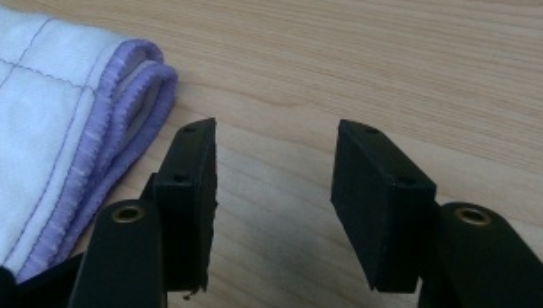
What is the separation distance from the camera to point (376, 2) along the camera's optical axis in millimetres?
182

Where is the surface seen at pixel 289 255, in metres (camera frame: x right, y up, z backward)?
(0.005, -0.031, -0.121)

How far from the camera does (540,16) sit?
172 mm

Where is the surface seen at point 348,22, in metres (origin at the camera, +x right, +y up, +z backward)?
(0.034, 0.060, -0.175)

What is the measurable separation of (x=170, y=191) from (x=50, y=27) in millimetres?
102

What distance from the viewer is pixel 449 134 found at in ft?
0.467

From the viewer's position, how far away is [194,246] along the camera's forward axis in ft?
0.246

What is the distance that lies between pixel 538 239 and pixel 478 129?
40 millimetres

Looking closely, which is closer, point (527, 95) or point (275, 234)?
point (275, 234)

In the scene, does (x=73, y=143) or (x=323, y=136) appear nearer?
(x=73, y=143)

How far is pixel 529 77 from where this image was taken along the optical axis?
0.507ft

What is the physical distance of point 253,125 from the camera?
0.481 feet

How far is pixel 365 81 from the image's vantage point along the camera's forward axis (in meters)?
0.157

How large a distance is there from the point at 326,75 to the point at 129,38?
78mm

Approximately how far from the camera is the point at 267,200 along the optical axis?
131 mm

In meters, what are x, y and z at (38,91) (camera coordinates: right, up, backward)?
(-0.078, 0.021, -0.122)

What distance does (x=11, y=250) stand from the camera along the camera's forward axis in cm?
11.1

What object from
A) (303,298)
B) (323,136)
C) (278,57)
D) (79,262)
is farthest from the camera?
(278,57)

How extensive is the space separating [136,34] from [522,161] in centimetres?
16.4

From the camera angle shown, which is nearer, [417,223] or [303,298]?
[417,223]

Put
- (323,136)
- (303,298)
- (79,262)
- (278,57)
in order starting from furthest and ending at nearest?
(278,57)
(323,136)
(303,298)
(79,262)

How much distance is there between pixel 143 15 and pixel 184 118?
0.233 feet

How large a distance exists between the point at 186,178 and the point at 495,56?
5.69 inches
